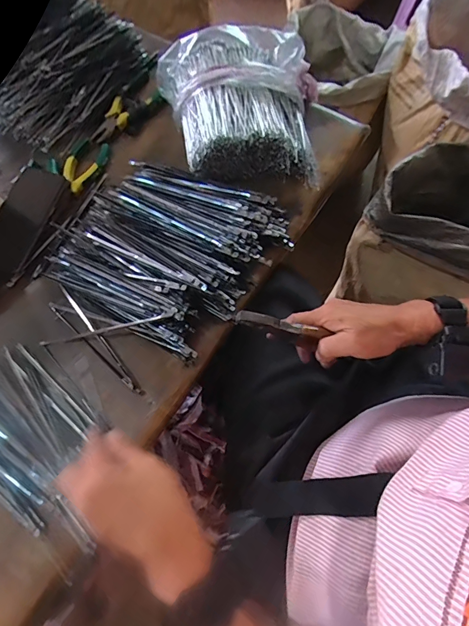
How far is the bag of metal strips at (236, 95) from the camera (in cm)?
53.8
